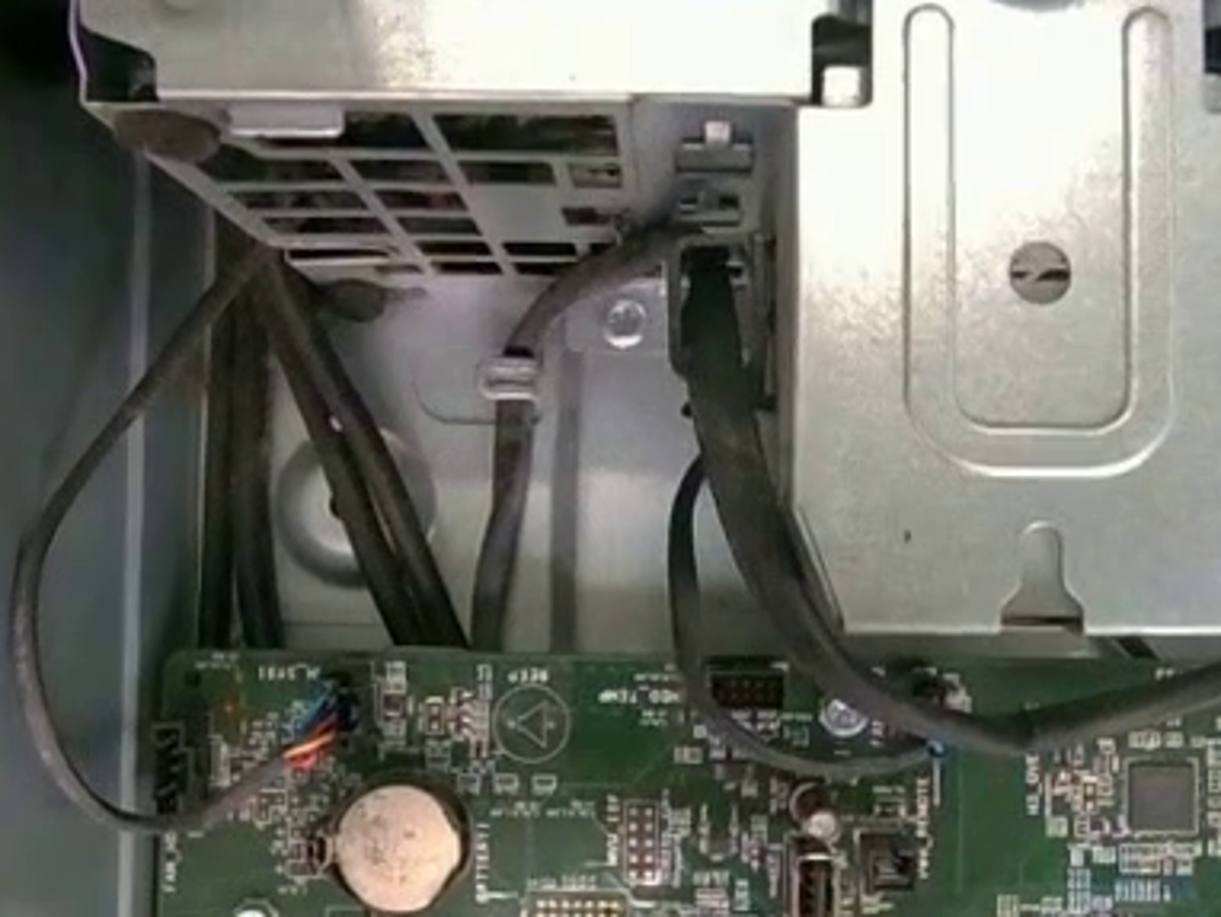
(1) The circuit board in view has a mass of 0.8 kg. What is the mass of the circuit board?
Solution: 0.8 kg
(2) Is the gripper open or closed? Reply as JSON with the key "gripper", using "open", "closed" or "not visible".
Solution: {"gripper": "not visible"}
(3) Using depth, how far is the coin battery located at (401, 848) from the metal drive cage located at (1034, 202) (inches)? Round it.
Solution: ~5in
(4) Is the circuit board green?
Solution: Yes, it's green.
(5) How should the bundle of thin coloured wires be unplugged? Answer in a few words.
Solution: Grip the connector, don't pull the wires.
